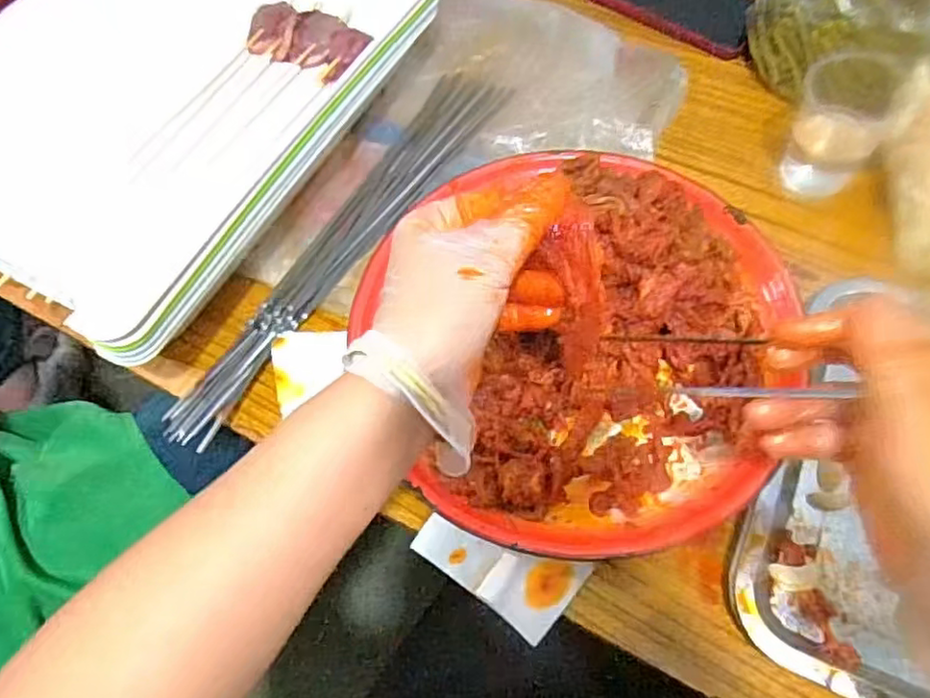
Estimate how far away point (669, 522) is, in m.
0.38
